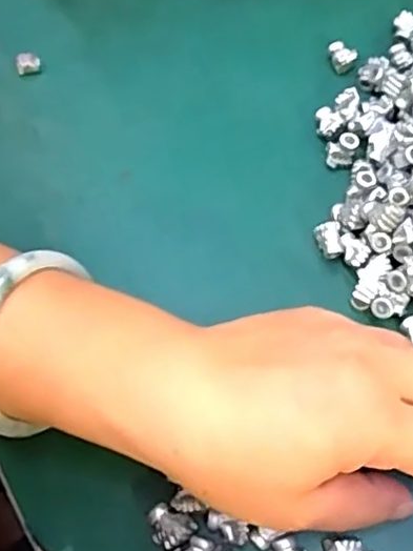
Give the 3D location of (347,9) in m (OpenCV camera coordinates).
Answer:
(0.083, -0.155, 0.376)

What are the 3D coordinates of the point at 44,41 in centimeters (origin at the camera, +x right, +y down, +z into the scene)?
(-8.9, -13.2, 38.7)

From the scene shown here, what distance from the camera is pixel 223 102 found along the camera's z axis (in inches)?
14.29

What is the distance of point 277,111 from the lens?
35.6cm

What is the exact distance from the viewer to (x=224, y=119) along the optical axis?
36.0 cm

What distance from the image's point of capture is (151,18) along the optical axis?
39.1 centimetres

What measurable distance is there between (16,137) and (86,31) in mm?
79

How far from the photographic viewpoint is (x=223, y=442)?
20.7cm

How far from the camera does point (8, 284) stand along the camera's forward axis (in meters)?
0.239

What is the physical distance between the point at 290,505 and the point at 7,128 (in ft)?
0.828

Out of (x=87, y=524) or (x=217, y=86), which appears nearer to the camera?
(x=87, y=524)

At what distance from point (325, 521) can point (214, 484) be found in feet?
0.143

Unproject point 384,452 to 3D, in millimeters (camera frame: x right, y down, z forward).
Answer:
(58, 57, 207)

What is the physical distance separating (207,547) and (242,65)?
0.823 ft

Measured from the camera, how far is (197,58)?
0.374m

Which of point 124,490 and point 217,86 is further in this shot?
point 217,86

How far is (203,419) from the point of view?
20.9cm

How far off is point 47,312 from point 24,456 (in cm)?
7.9

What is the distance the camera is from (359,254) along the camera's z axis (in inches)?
11.86

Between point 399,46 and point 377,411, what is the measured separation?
231 mm
